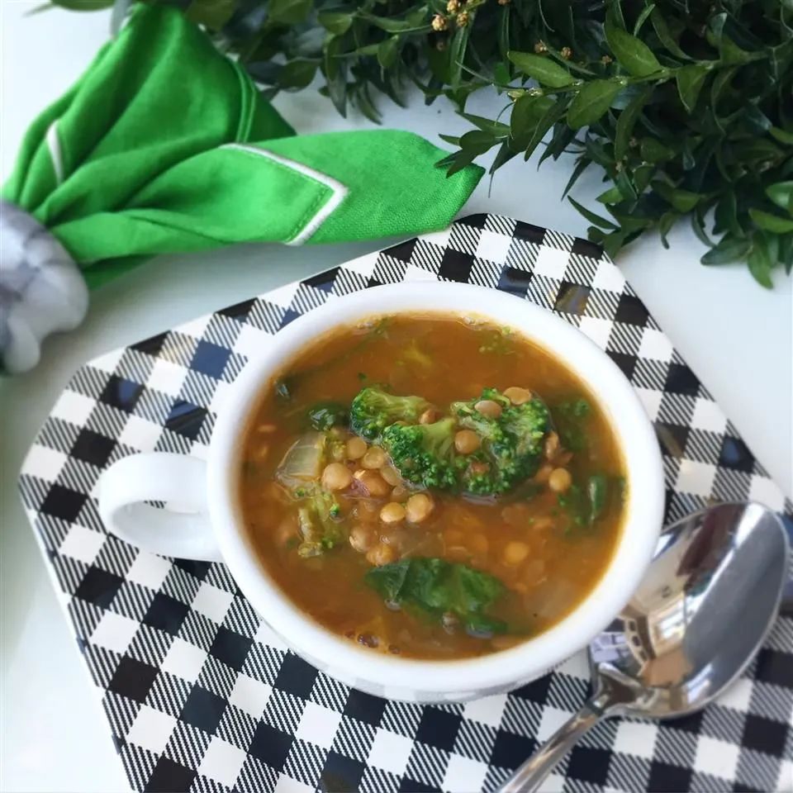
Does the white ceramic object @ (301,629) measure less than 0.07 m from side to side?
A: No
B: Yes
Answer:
A
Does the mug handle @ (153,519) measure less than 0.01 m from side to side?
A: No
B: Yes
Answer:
A
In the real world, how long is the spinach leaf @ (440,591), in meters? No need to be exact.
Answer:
0.04 m
